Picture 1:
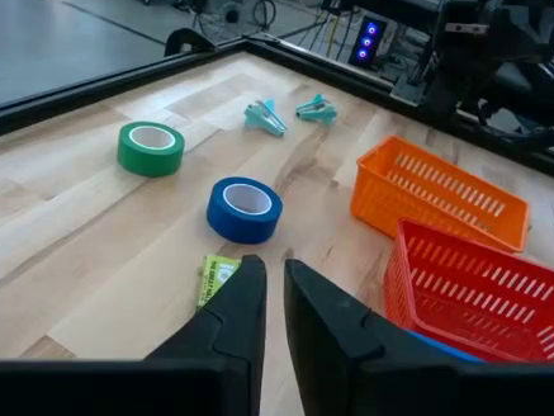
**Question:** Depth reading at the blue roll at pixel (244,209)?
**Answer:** About 35.2 centimeters

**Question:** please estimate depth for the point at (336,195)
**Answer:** About 44.3 centimeters

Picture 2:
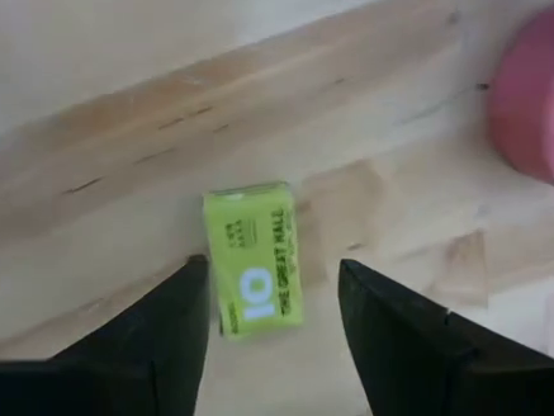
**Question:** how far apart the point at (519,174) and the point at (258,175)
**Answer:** About 10.3 centimeters

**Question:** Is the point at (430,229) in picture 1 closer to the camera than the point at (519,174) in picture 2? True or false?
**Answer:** False

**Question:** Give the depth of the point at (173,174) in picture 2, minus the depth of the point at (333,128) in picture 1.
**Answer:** -45.4 centimeters

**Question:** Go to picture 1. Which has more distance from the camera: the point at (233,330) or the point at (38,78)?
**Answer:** The point at (38,78)

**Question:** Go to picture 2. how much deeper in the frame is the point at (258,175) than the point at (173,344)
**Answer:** About 7.4 centimeters

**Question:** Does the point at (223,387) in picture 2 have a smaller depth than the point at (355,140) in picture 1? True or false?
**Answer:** True

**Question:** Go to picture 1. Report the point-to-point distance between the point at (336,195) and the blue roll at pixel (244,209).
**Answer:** About 12.9 centimeters

